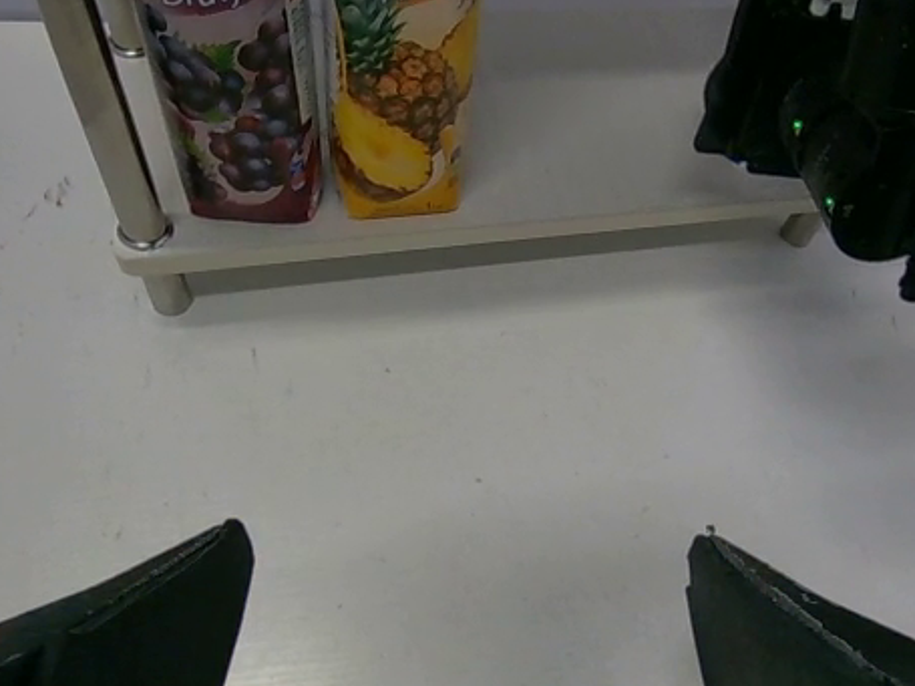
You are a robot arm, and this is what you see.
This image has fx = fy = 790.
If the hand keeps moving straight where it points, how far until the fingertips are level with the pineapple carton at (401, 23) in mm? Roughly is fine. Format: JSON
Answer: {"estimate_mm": 292}
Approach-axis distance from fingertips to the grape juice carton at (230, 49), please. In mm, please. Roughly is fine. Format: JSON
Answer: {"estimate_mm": 275}
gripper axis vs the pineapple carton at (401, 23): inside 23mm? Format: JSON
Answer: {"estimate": false}
